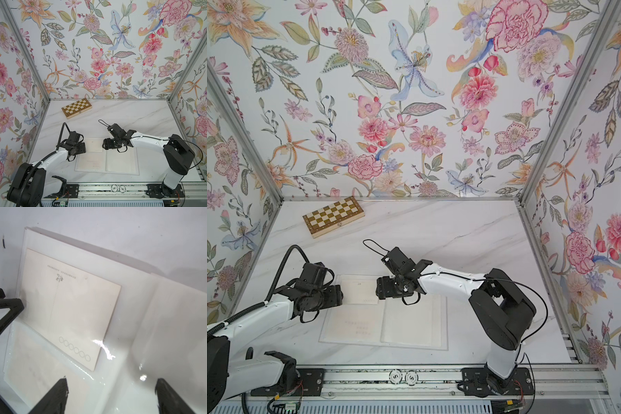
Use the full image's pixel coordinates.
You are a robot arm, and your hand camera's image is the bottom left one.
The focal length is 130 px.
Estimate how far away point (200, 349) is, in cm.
10.6
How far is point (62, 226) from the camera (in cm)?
15.2
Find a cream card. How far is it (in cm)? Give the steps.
Location: (73, 306)
Endpoints: (48, 340), (77, 268)
Apparent size = √((77 − 48)² + (340 − 268)²) = 78 px
Actual size ≈ 9.6 cm
Distance = focal length × actual size ÷ apparent size = 130 × 9.6 ÷ 78 = 16.0 cm
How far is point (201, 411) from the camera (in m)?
0.111
